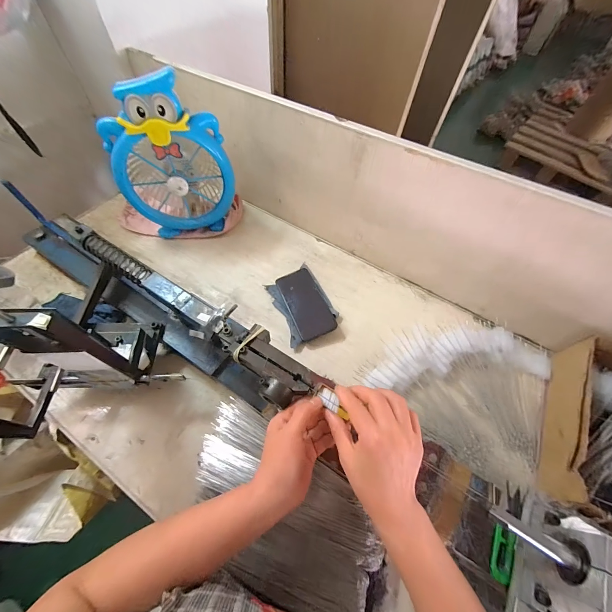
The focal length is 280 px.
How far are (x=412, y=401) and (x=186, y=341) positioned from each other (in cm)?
41.5

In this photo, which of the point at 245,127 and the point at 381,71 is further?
the point at 381,71

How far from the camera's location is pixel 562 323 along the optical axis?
501mm

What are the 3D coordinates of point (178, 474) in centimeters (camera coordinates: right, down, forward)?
(-19.9, 26.3, 43.1)

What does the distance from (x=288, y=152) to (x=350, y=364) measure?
0.454m

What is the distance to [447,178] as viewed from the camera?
0.449 m

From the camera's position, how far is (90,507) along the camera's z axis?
0.477 metres

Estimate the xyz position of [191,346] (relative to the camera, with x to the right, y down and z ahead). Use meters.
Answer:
(-0.200, 0.071, 0.480)

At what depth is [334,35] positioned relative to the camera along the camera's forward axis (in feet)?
3.898

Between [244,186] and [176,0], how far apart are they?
1.405ft

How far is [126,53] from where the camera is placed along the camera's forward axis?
622 millimetres

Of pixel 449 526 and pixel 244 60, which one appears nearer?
pixel 449 526

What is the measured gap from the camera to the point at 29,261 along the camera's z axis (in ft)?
2.057

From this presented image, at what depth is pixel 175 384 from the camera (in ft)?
1.668

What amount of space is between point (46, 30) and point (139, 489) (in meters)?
1.089

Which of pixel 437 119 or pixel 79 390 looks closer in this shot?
pixel 79 390

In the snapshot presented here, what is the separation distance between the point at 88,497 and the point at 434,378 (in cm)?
64.4

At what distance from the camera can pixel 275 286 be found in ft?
1.988

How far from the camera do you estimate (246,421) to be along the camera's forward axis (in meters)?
0.464

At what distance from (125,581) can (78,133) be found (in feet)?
3.912

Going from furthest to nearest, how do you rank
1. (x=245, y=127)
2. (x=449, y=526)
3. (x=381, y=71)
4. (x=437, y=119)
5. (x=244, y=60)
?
(x=437, y=119), (x=381, y=71), (x=244, y=60), (x=245, y=127), (x=449, y=526)

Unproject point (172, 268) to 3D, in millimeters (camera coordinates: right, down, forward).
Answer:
(-304, -86, 626)

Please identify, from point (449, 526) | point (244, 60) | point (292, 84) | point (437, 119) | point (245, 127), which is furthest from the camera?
point (437, 119)
